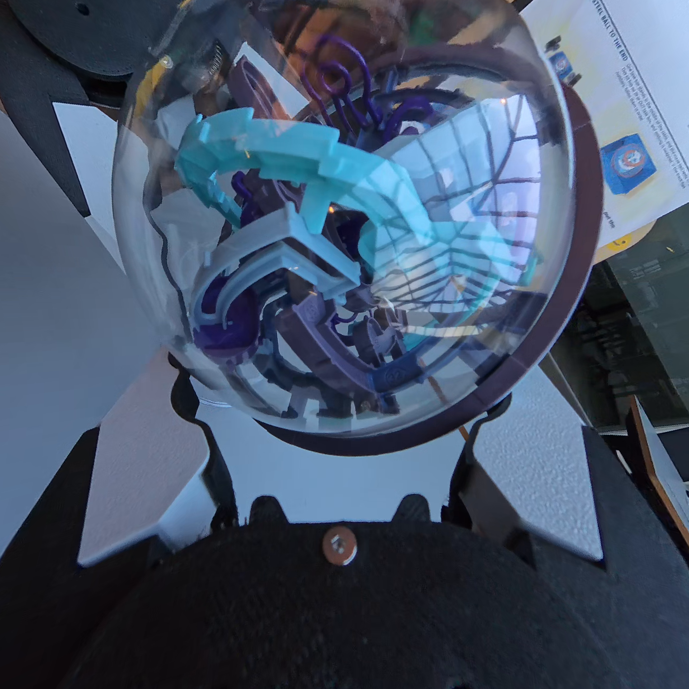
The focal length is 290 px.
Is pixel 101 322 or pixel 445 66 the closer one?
pixel 445 66

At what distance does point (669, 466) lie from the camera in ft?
6.201

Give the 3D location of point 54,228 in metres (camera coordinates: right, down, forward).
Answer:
(-0.246, -0.098, 0.244)

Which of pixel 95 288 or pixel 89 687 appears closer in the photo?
pixel 89 687

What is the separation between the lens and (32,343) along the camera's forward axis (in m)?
0.212

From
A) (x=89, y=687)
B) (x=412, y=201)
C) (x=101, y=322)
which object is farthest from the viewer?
(x=101, y=322)

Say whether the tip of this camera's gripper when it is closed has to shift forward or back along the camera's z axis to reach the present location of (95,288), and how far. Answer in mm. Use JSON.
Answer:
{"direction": "forward", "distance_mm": 96}

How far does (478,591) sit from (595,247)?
87mm

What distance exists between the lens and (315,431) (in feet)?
0.310

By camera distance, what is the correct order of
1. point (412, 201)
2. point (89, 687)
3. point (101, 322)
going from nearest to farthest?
point (89, 687)
point (412, 201)
point (101, 322)

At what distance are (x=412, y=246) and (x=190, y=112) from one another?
2.86 inches

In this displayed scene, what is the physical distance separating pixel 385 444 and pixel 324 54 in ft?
0.392

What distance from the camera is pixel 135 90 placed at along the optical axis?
86mm

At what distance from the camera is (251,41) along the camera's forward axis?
0.082 meters

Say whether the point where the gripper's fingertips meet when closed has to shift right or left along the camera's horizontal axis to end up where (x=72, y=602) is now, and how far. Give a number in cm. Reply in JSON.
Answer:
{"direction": "left", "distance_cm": 4.3}

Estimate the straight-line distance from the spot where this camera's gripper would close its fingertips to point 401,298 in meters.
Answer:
0.074

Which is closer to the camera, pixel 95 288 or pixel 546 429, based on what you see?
pixel 546 429

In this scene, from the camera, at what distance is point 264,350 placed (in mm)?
88

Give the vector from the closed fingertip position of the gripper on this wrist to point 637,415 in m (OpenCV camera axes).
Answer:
(1.904, 0.476, 1.724)

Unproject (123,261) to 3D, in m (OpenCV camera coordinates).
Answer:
(-0.074, -0.028, 0.096)

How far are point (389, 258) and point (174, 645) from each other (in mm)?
82

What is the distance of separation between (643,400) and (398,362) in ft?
17.173

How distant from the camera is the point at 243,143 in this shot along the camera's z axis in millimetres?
72

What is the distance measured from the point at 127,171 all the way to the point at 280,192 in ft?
0.165

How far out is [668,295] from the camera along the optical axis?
3.103 m

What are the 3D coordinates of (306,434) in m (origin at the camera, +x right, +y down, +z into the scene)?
(-0.013, 0.031, 0.101)

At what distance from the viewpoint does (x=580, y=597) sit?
0.155 ft
